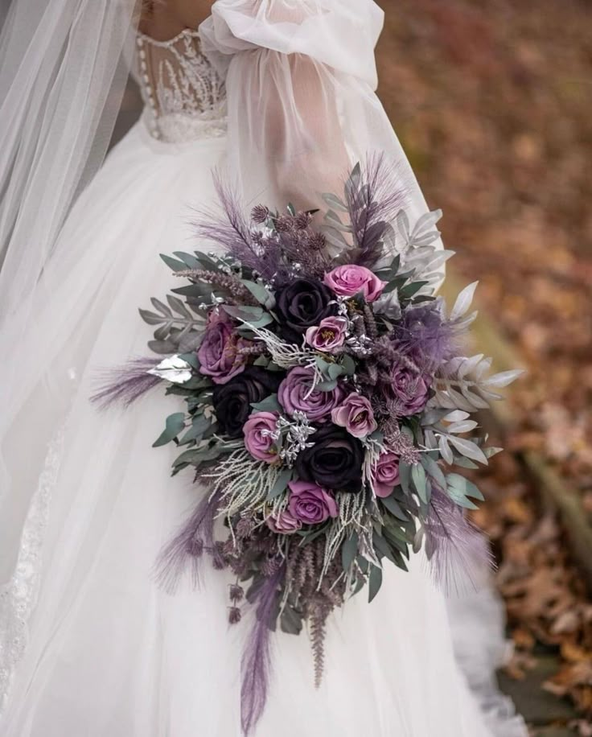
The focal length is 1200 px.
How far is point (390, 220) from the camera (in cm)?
130.5
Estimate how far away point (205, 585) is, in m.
1.332
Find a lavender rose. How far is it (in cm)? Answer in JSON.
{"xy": [221, 350], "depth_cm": 131.0}
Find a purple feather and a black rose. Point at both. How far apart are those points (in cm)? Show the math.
Purple feather: at (373, 207), depth ≈ 128.3 cm
Black rose: at (332, 459), depth ≈ 126.0 cm
Gap across the image ≈ 27.2 cm
Depth gap = 128.3 − 126.0 = 2.3 cm
Straight-line distance = √(gap across the image² + depth gap²) = √(27.2² + 2.3²) = 27.3 cm
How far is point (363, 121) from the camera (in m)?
1.420
